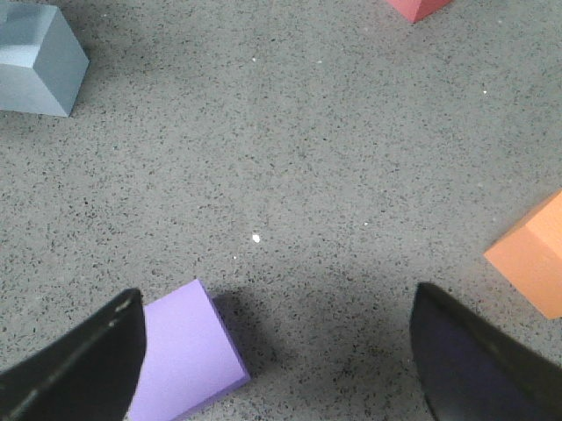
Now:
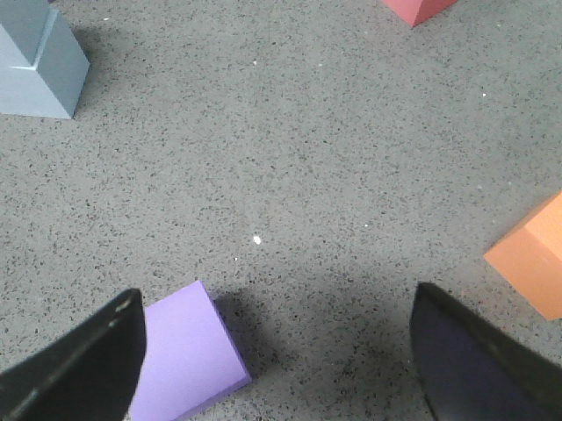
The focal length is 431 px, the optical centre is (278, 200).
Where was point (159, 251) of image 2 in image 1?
[157, 249]
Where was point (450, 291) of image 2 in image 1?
[450, 290]
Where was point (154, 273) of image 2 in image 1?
[153, 271]
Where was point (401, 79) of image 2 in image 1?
[401, 76]
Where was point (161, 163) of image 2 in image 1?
[159, 161]
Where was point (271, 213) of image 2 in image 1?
[271, 211]
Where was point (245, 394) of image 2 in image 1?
[244, 393]
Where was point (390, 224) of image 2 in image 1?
[390, 222]
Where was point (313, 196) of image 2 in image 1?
[312, 194]
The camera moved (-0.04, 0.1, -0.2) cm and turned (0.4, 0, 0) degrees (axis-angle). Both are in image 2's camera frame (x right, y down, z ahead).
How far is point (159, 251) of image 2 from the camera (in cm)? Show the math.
In image 1: (157, 249)
Lens distortion: small
Corrected for the turn = (157, 249) rotated by (-0.4, 0, 0) degrees = (157, 252)
Shift in x = 157 - 159 = -2 px, too small to triangulate
Depth by eye ≈ 31.9 cm
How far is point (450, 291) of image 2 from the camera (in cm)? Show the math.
In image 1: (450, 290)
Lens distortion: small
Corrected for the turn = (450, 290) rotated by (-0.4, 0, 0) degrees = (450, 293)
Shift in y = 293 - 291 = 2 px, too small to triangulate
Depth by eye ≈ 30.9 cm
